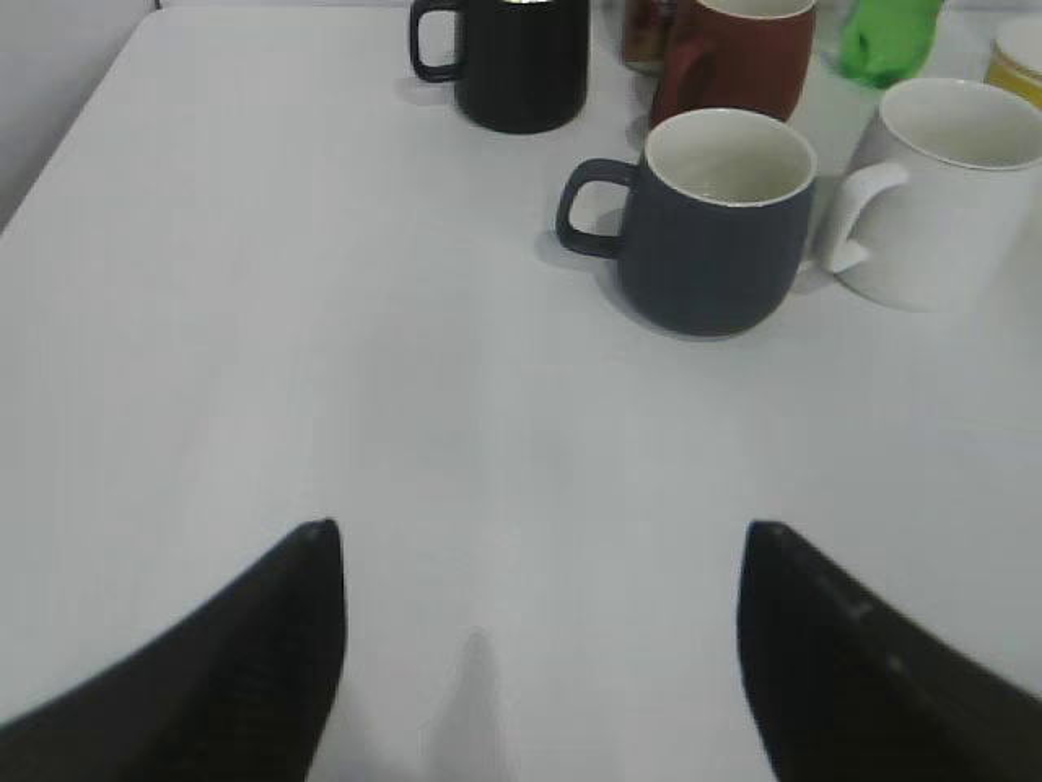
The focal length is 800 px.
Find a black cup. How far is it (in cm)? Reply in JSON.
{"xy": [523, 49], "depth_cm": 48.2}
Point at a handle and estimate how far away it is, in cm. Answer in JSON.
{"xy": [432, 74], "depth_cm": 51.9}
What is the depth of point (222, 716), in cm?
7.8
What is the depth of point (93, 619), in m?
0.29
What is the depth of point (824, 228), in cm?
39.3
